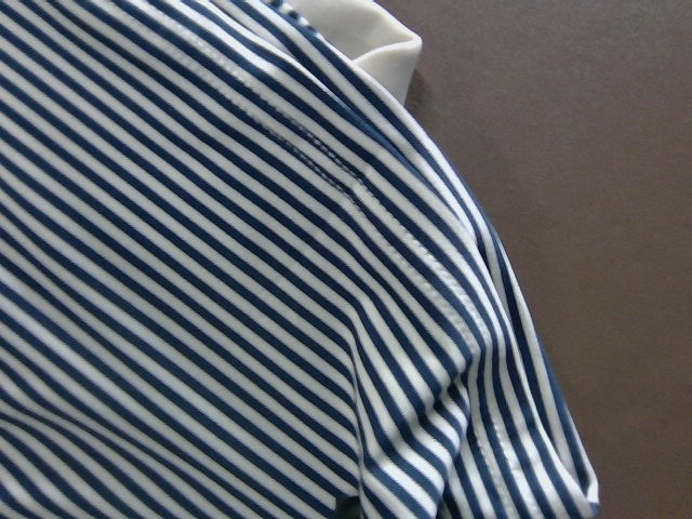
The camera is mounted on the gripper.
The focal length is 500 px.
(1) The surface at (100, 330) is how far from the surface at (531, 175) (meters)?
Solution: Approximately 0.159 meters.
(2) The surface at (37, 255) is how far from the surface at (547, 439) (meters)?
Solution: Approximately 0.183 meters.
(3) The surface at (51, 381) is how far from the surface at (628, 289) (meters)?
Solution: Approximately 0.198 meters.
(4) Is the surface at (37, 255) more distant from the camera than 0.1 meters?
Solution: Yes.
(5) Can you tell how far the surface at (628, 289) is from the camera (meters)?
Solution: Approximately 0.176 meters.
